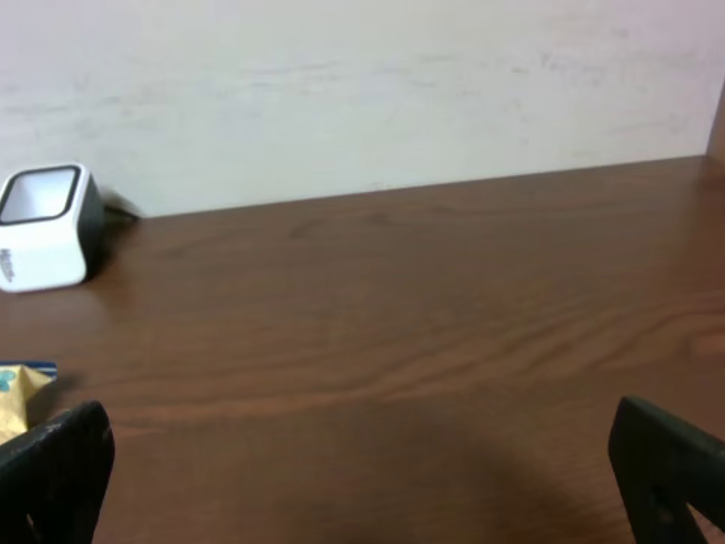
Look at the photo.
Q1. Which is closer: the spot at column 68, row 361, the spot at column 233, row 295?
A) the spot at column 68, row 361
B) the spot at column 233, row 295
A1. A

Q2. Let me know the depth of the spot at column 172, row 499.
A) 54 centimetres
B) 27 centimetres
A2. B

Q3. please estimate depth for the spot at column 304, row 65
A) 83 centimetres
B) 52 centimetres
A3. B

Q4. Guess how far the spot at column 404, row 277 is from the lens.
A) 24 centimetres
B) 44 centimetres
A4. B

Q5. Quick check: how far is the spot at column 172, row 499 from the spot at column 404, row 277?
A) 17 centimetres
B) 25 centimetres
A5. B

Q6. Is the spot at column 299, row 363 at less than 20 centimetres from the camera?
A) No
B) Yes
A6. A

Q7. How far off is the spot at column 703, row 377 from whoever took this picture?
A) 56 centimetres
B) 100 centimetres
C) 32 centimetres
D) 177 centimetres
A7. C

